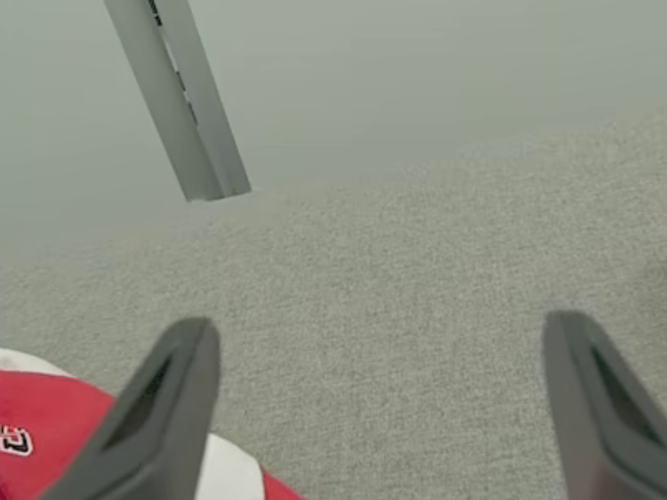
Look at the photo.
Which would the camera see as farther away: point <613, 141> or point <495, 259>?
point <613, 141>

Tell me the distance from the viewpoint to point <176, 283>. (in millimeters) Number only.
435

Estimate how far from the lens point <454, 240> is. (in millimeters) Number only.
401

